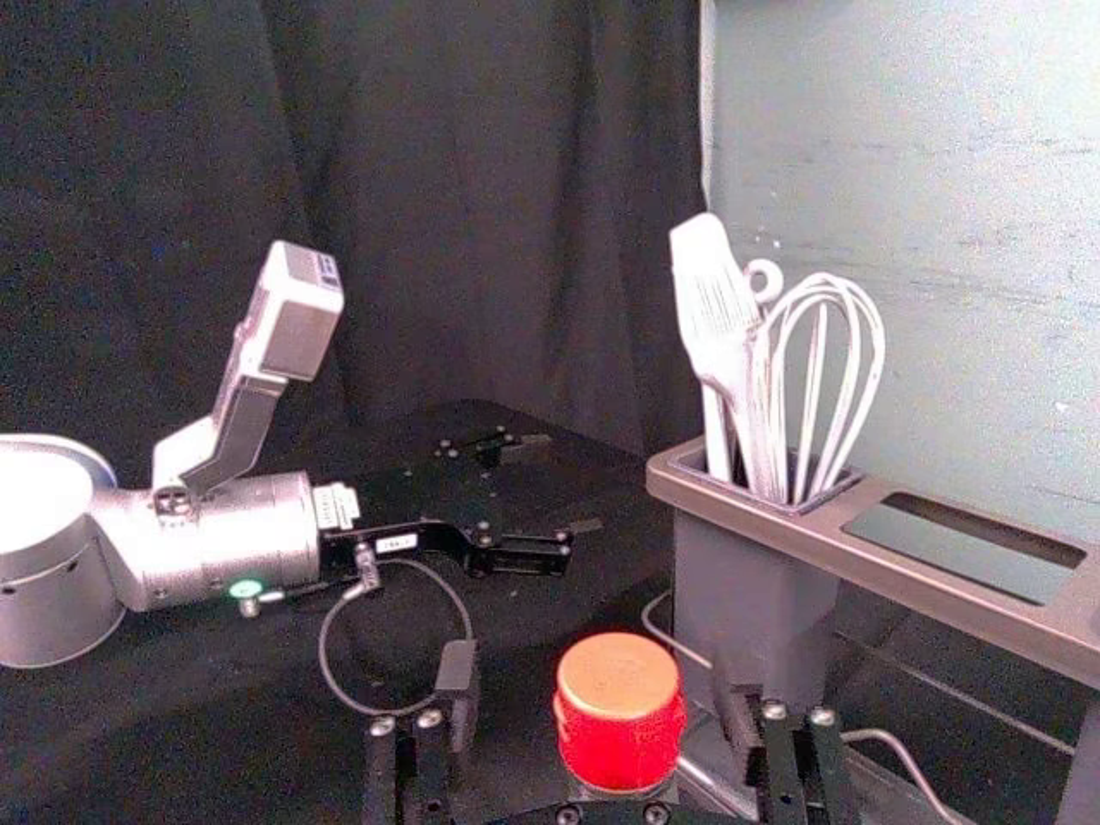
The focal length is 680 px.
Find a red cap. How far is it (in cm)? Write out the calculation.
Location: (616, 700)
Endpoints: (556, 712), (684, 712)
Size in pixels = 684 − 556 = 128 px
Actual size ≈ 3.0 cm
Depth = focal length × actual size ÷ size in pixels = 680 × 3.0 ÷ 128 = 15.9 cm
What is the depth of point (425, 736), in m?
0.13
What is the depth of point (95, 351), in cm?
64.4
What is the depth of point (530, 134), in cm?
79.5
